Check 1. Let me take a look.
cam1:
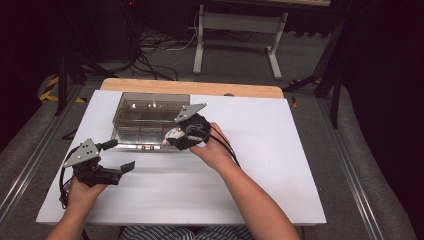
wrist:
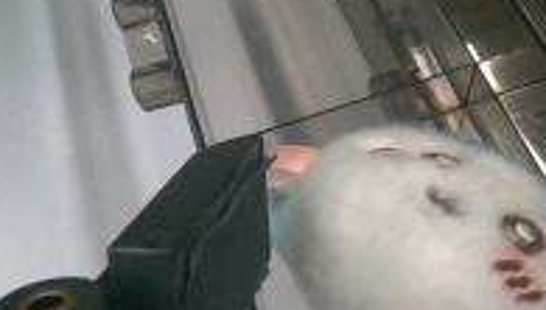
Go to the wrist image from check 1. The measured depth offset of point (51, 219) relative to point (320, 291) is five inches.
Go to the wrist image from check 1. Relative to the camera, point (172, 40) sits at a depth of six inches.
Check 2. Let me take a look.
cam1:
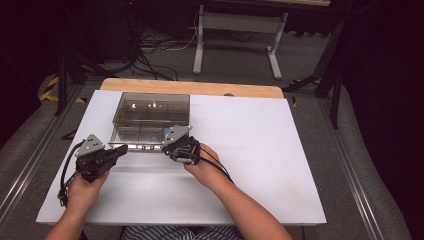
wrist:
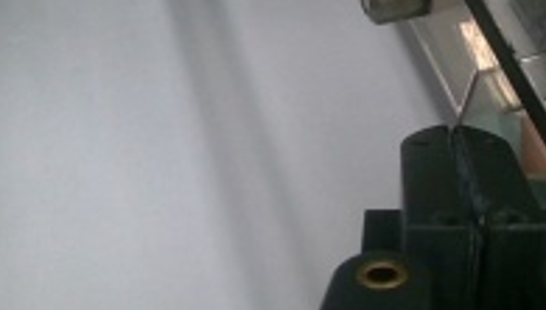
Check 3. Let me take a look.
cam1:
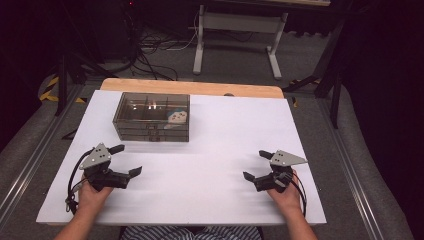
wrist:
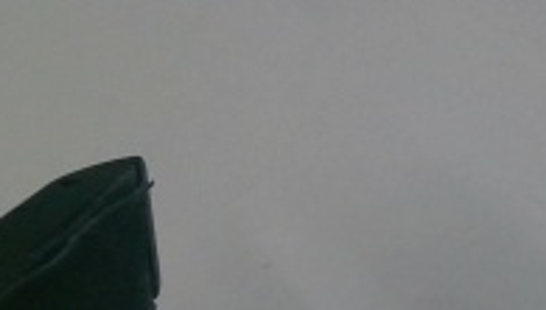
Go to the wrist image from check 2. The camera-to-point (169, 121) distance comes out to eight inches.
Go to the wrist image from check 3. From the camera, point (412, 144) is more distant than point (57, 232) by four inches.
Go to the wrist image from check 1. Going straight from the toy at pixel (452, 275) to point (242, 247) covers one inch.
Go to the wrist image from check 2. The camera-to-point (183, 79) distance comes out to eight inches.
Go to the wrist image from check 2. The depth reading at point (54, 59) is eight inches.
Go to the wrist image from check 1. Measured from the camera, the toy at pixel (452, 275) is three inches away.
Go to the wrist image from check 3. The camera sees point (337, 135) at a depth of seven inches.
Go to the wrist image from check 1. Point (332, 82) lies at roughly ten inches from the camera.
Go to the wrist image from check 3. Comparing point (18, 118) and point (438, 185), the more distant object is point (18, 118).
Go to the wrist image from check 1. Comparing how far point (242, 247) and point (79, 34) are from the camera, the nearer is point (242, 247).
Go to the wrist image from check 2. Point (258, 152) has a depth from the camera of seven inches.
